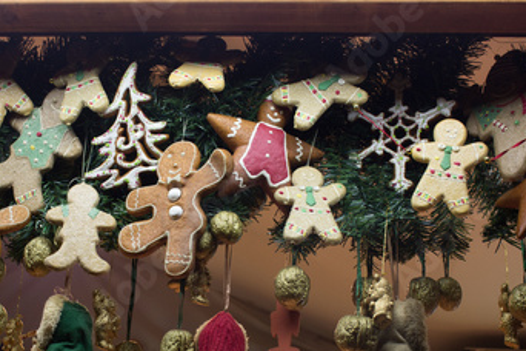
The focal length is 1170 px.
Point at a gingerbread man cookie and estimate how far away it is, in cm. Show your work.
Pixel: (174, 207)
Edges: (145, 254), (197, 148)
Apparent size = √((197 − 145)² + (254 − 148)²) = 118 px
Physical size ≈ 10.4 cm
Depth = focal length × physical size ÷ apparent size = 1170 × 10.4 ÷ 118 = 103.1 cm
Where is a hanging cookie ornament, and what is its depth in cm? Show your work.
Pixel: (128, 137)
Edges: (120, 185), (136, 63)
Apparent size = √((136 − 120)² + (185 − 63)²) = 123 px
Physical size ≈ 11.5 cm
Depth = focal length × physical size ÷ apparent size = 1170 × 11.5 ÷ 123 = 109.4 cm
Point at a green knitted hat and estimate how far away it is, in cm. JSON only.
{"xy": [63, 345], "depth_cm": 102.1}
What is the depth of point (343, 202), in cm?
105.1
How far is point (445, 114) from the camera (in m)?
1.059
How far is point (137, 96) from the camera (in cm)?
110.3
